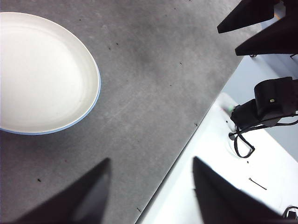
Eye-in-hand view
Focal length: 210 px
Operator: which way to nudge the arm for the white plate @ (42, 75), left or right
Robot: Left
Operator: How far is it, along the gripper's heading, from the fingertips to the white plate @ (42, 75)?
Robot: 20 centimetres
Operator: in the cam frame, jaws up or down toward the white plate @ (42, 75)
Robot: Up
